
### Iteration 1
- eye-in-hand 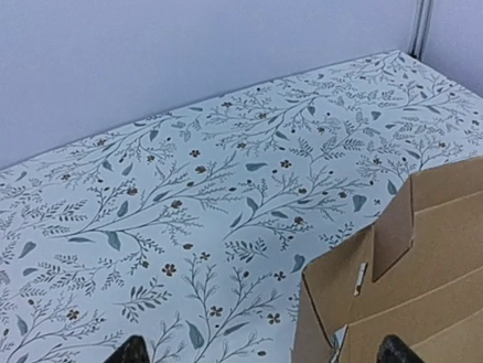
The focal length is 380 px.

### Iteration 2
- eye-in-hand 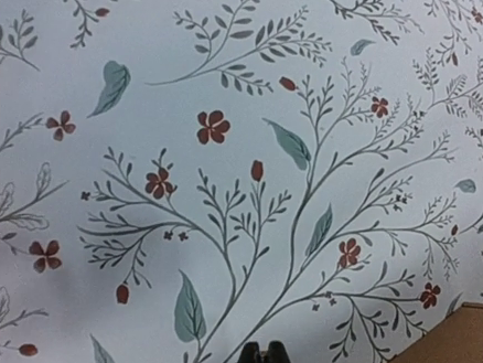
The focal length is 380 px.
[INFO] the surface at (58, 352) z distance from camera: 136 mm
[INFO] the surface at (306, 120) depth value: 190 mm
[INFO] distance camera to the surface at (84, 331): 142 mm
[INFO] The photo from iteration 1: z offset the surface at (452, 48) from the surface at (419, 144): 195 mm
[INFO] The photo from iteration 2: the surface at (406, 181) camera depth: 212 mm
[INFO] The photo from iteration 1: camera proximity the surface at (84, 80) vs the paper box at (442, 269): the paper box at (442, 269)
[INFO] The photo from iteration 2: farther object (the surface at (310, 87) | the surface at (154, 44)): the surface at (310, 87)
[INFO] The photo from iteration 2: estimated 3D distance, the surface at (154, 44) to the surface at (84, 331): 132 mm
